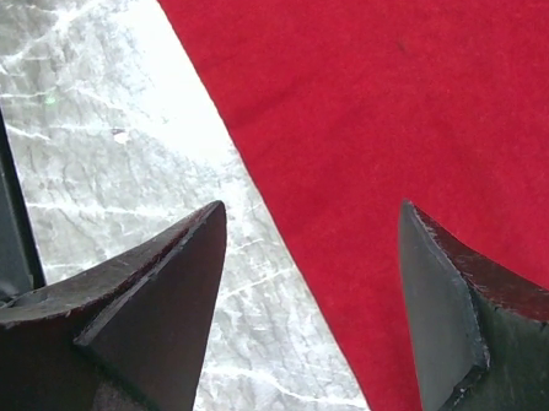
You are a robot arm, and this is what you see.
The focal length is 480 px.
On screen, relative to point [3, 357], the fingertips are higher.
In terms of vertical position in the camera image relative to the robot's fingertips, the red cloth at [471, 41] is further up.
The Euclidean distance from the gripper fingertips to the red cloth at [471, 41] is 185 millimetres.
